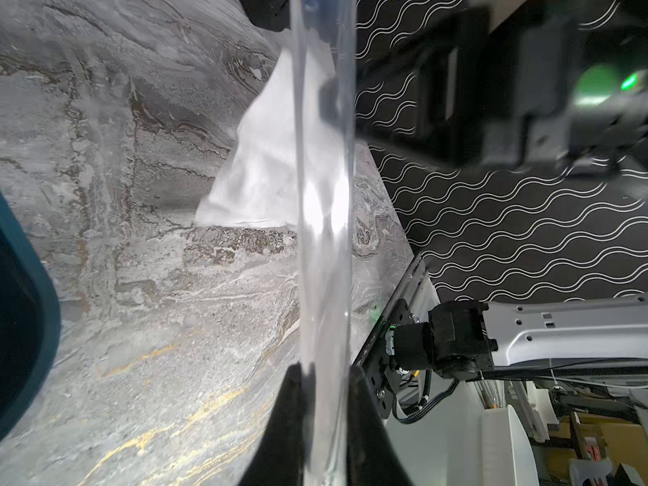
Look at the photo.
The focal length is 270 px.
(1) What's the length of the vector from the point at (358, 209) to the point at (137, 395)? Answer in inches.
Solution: 15.9
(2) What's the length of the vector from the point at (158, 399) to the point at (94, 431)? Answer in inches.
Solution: 1.4
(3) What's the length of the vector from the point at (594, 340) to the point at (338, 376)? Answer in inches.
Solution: 14.9
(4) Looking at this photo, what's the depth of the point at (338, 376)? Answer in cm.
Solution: 7.4
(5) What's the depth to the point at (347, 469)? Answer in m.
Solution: 0.069
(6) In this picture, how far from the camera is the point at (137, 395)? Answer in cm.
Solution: 18.8
